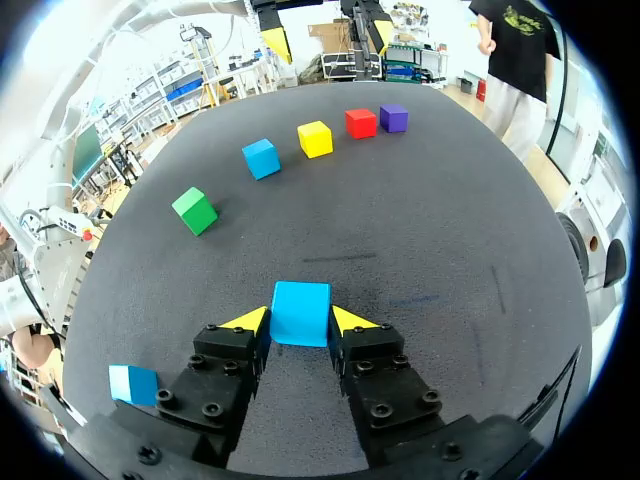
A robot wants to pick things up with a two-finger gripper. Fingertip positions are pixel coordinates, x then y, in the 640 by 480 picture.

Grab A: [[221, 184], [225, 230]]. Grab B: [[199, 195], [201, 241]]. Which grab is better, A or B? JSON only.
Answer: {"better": "B", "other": "slips"}

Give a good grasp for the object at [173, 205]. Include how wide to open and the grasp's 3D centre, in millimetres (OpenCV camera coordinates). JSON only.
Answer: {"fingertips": [[171, 241], [224, 191]], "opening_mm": 75, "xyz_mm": [-108, -17, 192]}

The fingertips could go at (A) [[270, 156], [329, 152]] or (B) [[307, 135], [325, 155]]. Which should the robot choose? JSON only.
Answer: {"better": "B", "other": "slips"}

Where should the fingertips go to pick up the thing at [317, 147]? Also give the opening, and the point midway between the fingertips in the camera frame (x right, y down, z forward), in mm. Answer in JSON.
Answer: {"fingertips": [[294, 150], [336, 139]], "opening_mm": 53, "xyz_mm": [11, -103, 233]}

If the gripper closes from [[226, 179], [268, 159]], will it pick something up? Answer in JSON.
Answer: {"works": false, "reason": "finger_hits_object"}

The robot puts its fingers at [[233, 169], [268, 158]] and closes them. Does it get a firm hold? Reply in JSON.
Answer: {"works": false, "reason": "finger_hits_object"}

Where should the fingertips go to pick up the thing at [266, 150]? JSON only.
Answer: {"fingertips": [[241, 174], [284, 155]]}

